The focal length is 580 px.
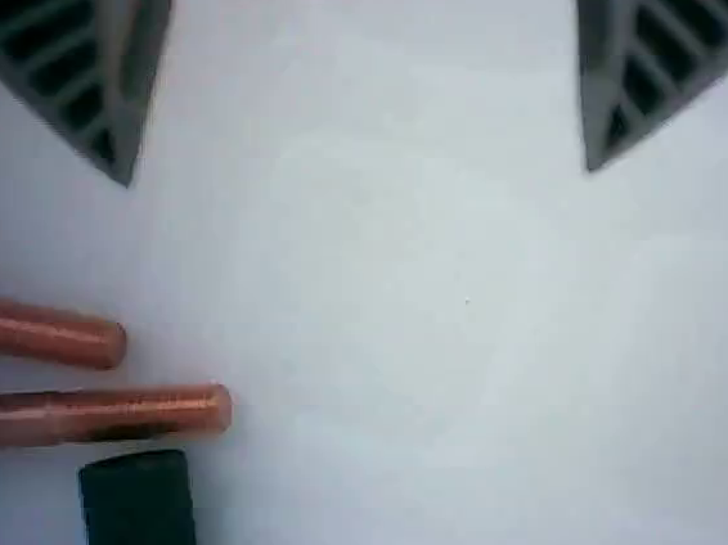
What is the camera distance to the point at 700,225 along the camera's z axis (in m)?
0.230

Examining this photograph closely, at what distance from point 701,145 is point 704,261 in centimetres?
4.7

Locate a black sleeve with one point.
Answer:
(138, 522)

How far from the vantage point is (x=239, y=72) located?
9.15 inches

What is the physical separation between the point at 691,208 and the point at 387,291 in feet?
0.416

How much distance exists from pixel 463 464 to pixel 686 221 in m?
0.131

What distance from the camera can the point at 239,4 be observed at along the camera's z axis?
235 millimetres

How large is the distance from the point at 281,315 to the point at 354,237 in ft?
0.136

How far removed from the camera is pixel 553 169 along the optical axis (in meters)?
0.231

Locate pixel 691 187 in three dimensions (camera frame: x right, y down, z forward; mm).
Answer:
(132, -34, 232)

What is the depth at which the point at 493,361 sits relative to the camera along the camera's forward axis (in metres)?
0.226

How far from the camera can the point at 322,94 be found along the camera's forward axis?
0.232 m

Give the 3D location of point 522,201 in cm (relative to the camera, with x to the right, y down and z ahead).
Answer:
(6.3, -2.8, 23.1)

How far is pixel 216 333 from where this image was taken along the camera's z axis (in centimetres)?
22.3

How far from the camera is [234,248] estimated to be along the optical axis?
225 mm
